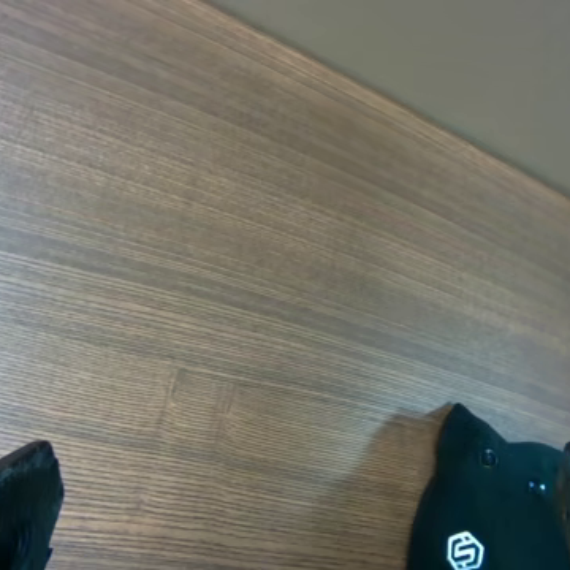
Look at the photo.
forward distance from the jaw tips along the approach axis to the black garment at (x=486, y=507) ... 0.19 meters
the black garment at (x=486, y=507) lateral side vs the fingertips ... right
